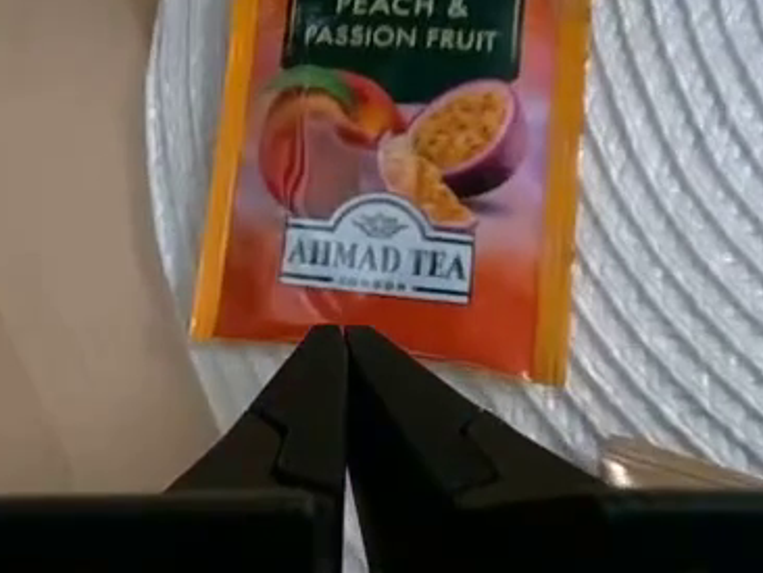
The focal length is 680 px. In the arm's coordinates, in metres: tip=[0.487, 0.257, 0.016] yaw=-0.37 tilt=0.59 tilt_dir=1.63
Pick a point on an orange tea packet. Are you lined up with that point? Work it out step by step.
Orange tea packet: at (392, 184)
Where the gripper would land: (360, 351)
Offset right in the image ≈ 0.006 m
Offset up in the image ≈ 0.028 m
Image right, in the arm's axes = (cos(yaw), sin(yaw)) = (cos(-0.37), sin(-0.37)) = (0.932, -0.362)
Image up, in the arm's axes = (-sin(yaw), cos(yaw)) = (0.362, 0.932)
Move = offset right × image right + offset up × image up = 0.006 × (0.932, -0.362) + 0.028 × (0.362, 0.932) = (0.016, 0.024) m
Target = tip + move = (0.487, 0.257) + (0.016, 0.024) = (0.503, 0.281) m
Distance to move = √(0.016² + 0.024²) = 0.029 m
Lined up (within 0.02 m)? 0.029 ≥ 0.02, so no
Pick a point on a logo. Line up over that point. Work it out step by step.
Logo: at (370, 251)
Where the gripper would land: (360, 351)
Offset right in the image ≈ 0.002 m
Offset up in the image ≈ 0.017 m
Image right, in the arm's axes = (cos(yaw), sin(yaw)) = (cos(-0.37), sin(-0.37)) = (0.932, -0.362)
Image up, in the arm's axes = (-sin(yaw), cos(yaw)) = (0.362, 0.932)
Move = offset right × image right + offset up × image up = 0.002 × (0.932, -0.362) + 0.017 × (0.362, 0.932) = (0.008, 0.015) m
Target = tip + move = (0.487, 0.257) + (0.008, 0.015) = (0.495, 0.272) m
Distance to move = √(0.008² + 0.015²) = 0.017 m
Lined up already (within 0.02 m)? 0.017 < 0.02, so yes
